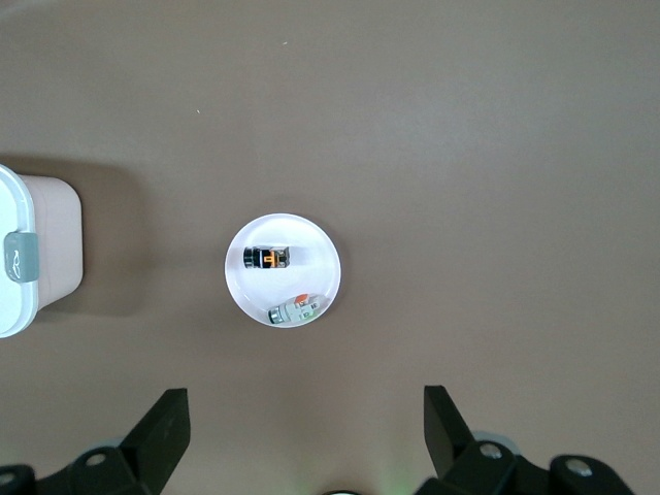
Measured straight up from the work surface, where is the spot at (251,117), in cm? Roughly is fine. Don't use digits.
zero centimetres
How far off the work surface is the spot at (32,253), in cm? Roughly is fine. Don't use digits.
fifteen centimetres
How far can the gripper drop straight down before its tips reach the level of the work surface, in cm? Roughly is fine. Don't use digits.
forty-seven centimetres
